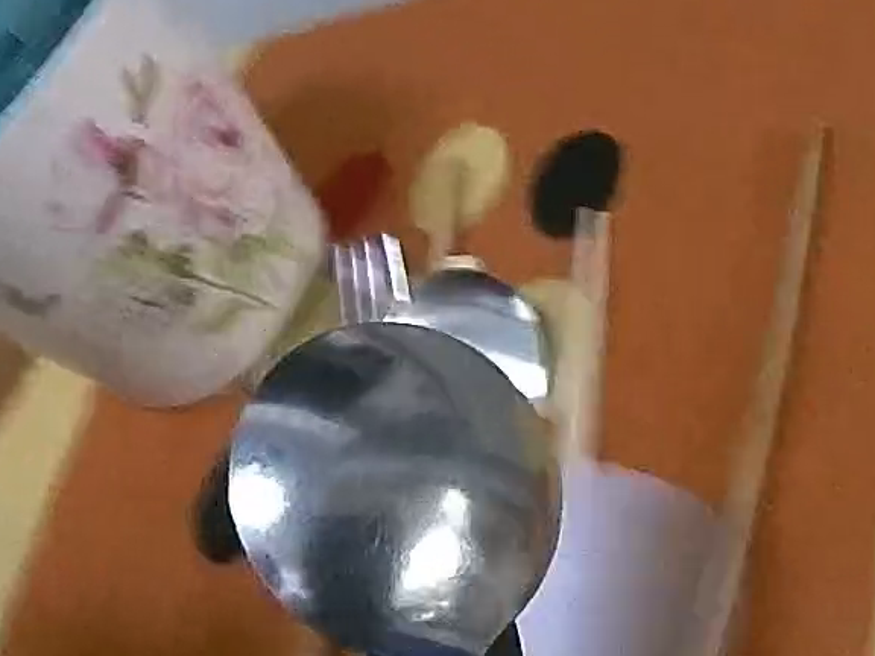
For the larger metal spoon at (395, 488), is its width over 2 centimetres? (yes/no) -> yes
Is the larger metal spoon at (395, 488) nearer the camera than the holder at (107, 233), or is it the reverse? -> larger metal spoon
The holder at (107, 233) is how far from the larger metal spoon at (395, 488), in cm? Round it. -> 14
